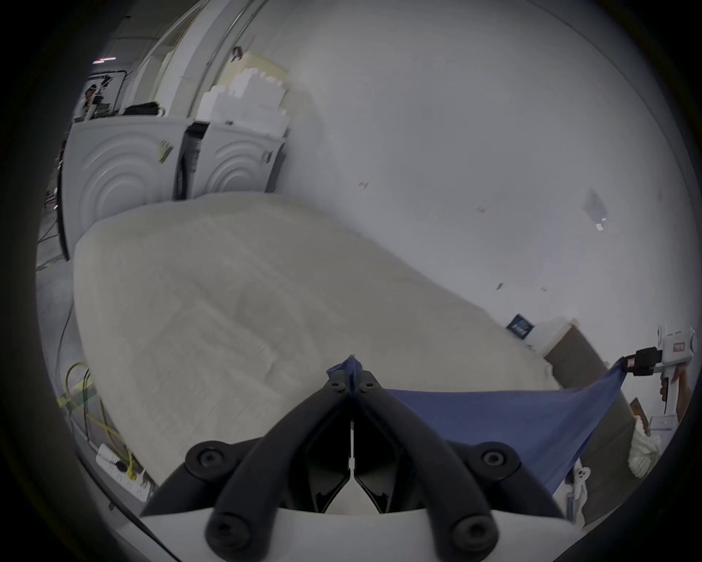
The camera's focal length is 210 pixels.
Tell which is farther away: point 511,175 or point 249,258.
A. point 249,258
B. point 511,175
B
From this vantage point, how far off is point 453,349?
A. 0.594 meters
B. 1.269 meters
A
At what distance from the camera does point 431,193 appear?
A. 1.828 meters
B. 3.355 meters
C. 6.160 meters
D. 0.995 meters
D
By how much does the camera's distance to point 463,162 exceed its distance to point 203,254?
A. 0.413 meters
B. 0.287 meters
A
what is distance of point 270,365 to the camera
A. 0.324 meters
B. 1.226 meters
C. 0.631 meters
A
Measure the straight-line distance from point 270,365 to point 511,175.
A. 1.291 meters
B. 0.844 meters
A
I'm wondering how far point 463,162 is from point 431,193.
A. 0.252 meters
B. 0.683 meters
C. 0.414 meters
A
